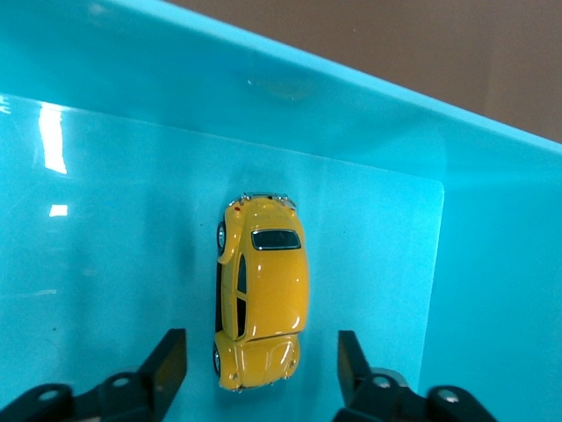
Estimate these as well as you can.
Input: Where along the depth axis is the bin located at (262, 98), counting from the camera?
Output: ~12.8 centimetres
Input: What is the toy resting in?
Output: A plastic bin
Input: Tell me which of the point at (172, 184) and the point at (180, 111) sits nearer to the lens.
Output: the point at (180, 111)
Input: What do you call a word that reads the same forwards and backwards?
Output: A word that reads the same in both directions is called a palindrome.
Input: Does the point at (95, 98) lie farther from the camera than the car located at (262, 295)? (yes/no)
Output: no
Input: Work out how far the car located at (262, 295) is from the bin located at (262, 98).
Output: ~9.2 centimetres
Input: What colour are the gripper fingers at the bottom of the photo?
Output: Black
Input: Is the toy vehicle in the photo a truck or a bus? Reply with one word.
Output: Neither
